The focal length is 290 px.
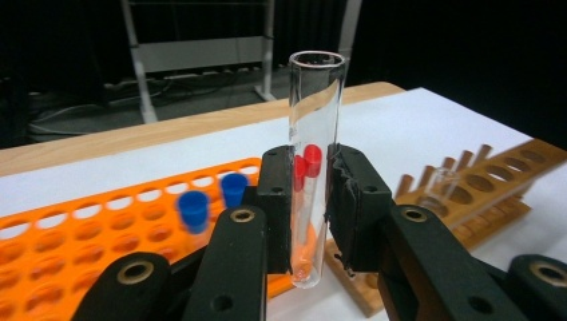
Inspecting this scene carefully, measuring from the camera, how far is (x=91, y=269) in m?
0.183

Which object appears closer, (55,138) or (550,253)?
(550,253)

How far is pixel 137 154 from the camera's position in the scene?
35.9cm

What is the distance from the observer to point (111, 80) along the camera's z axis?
74.36 inches

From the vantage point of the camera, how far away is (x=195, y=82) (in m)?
2.048

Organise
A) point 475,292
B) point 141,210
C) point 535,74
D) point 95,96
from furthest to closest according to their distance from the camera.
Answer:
point 95,96, point 535,74, point 141,210, point 475,292

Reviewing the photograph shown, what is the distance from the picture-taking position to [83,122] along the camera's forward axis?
154.0 cm

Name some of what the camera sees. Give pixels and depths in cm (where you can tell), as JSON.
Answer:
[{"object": "orange rack", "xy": [86, 234], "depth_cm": 20.8}, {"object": "clear glass test tube", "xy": [314, 161]}, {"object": "wooden rack", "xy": [468, 194], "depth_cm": 21.5}]

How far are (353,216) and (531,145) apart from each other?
30.9cm

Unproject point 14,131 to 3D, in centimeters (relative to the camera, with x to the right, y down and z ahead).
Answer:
(-114.4, -12.3, 122.6)

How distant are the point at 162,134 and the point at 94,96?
1.315m

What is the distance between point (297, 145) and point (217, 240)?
3.2 centimetres

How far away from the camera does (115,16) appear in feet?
5.647

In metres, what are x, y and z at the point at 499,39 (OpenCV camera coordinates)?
(0.701, -0.391, 0.927)

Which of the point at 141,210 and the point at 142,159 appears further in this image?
the point at 142,159

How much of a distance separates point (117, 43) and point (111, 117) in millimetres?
536

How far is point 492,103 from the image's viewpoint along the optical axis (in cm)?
98.9

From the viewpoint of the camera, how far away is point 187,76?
6.904 feet
